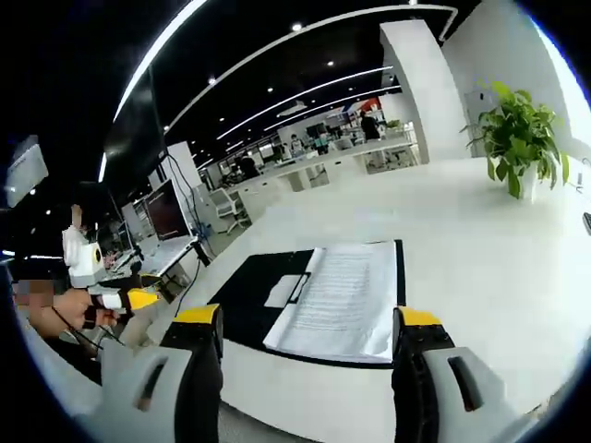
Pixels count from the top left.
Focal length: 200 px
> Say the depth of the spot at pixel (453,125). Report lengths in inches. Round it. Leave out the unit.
75
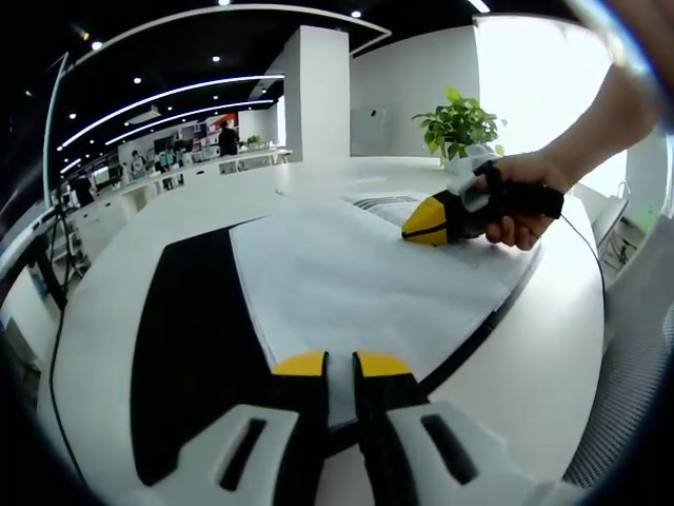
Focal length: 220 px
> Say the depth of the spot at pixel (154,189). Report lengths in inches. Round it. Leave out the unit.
74
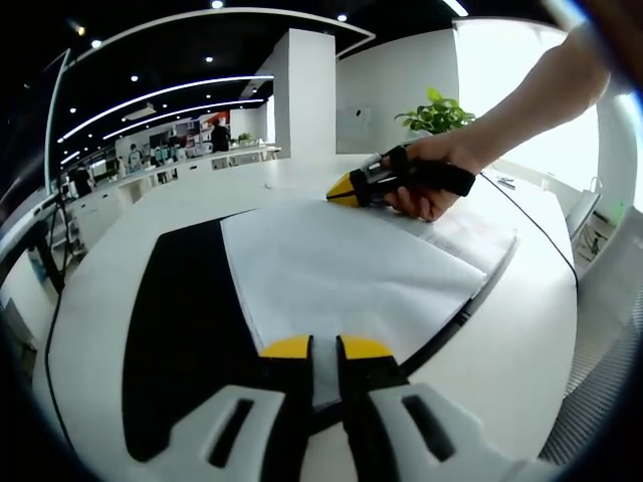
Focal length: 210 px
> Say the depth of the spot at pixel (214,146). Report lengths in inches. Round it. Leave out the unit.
145
